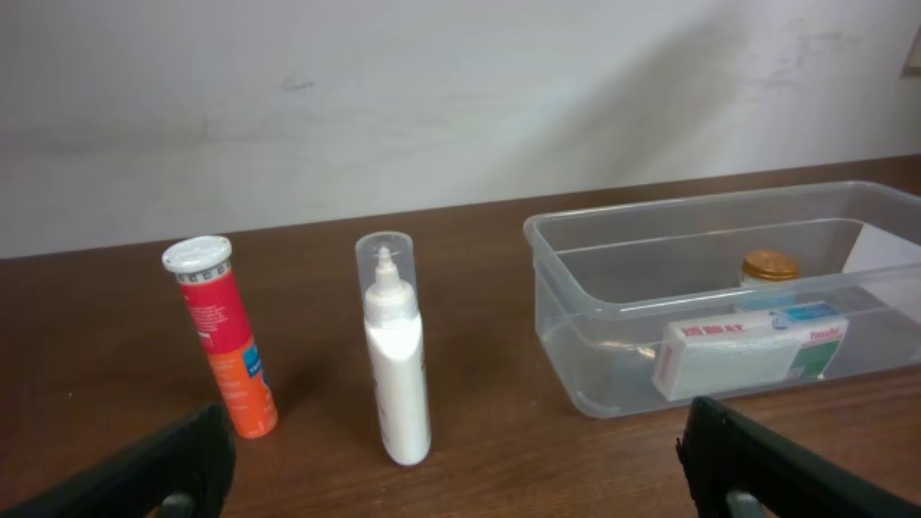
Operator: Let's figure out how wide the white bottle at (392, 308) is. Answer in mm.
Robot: ~28 mm
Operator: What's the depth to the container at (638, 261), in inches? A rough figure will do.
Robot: ~16 in
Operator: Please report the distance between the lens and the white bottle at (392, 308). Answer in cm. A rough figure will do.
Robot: ~24 cm
